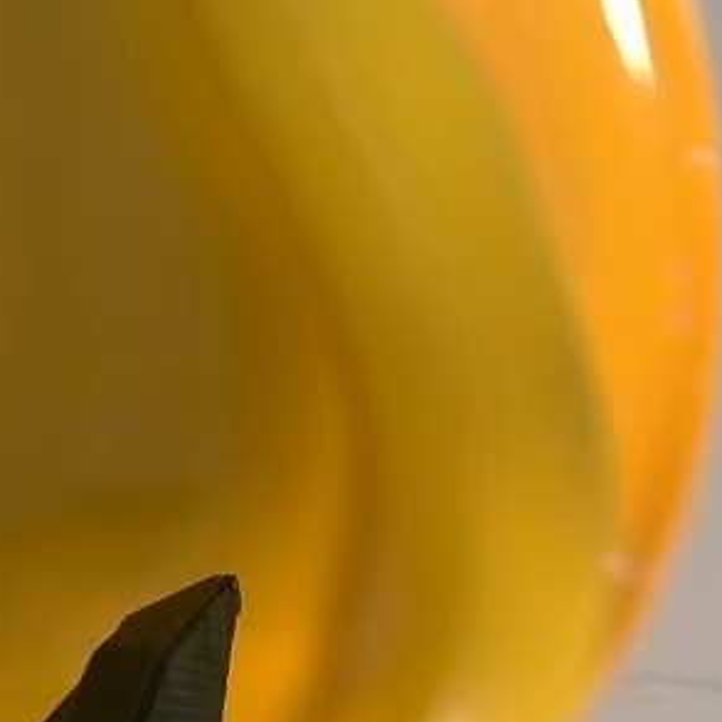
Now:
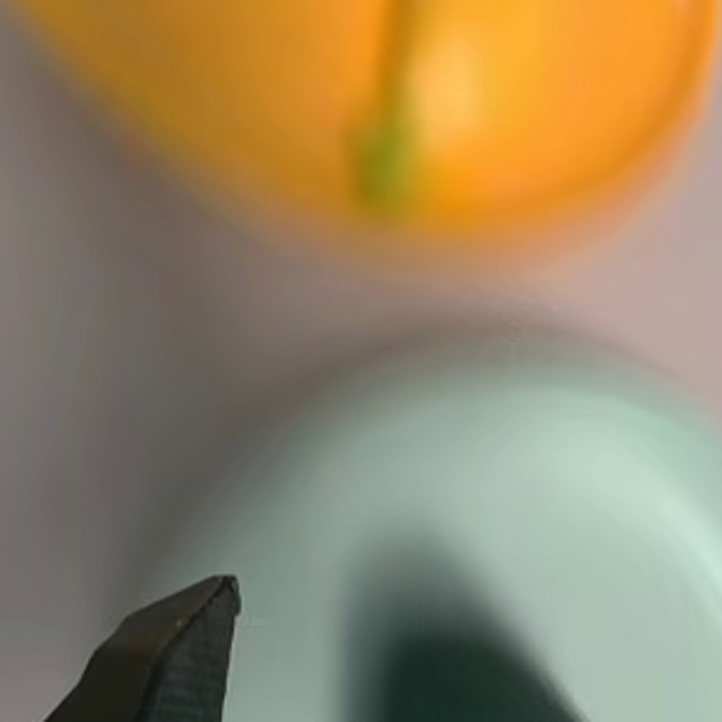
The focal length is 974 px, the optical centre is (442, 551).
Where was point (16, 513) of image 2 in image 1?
out of view
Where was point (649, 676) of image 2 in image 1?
out of view
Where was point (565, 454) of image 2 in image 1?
out of view
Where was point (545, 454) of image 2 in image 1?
out of view
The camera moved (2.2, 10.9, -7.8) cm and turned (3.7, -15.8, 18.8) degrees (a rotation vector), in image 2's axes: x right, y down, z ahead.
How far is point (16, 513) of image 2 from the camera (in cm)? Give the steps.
Same point in image 1: out of view, so can't triangulate
Depth ≈ 18.2 cm
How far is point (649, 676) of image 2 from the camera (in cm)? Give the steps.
Same point in image 1: out of view, so can't triangulate
Depth ≈ 22.8 cm
